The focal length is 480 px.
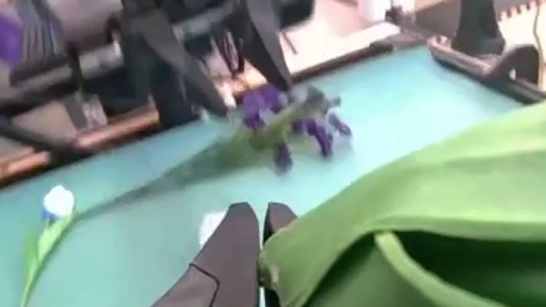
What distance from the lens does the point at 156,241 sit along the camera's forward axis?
1.649 ft

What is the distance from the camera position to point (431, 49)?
2.392 feet

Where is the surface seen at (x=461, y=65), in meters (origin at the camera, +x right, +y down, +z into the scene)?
(0.249, -0.118, 0.667)

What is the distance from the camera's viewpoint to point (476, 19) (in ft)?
8.928

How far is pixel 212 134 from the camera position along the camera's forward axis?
2.156 feet

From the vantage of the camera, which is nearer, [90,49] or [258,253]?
[258,253]

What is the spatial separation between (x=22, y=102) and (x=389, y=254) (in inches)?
37.89

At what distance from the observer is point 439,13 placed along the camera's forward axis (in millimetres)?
3273

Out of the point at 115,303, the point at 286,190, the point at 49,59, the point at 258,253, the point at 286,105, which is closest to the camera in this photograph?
the point at 258,253

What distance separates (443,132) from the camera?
56.6cm

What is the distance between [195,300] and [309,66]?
2.330 feet

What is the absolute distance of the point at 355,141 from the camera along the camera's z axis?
0.591 m

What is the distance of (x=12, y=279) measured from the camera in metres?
0.492

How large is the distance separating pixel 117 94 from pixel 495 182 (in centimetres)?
29.9

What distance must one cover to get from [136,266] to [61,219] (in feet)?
0.476

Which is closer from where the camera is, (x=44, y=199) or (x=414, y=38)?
(x=44, y=199)

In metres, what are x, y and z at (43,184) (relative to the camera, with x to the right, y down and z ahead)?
(-0.327, 0.044, 0.643)

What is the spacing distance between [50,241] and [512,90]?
569 millimetres

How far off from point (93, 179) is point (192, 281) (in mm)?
603

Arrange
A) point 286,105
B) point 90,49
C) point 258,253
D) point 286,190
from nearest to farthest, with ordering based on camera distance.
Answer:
1. point 258,253
2. point 90,49
3. point 286,190
4. point 286,105

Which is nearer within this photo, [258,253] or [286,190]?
[258,253]

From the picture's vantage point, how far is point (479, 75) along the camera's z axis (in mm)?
635

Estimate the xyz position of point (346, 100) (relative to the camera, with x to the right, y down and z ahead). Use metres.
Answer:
(0.100, -0.074, 0.681)
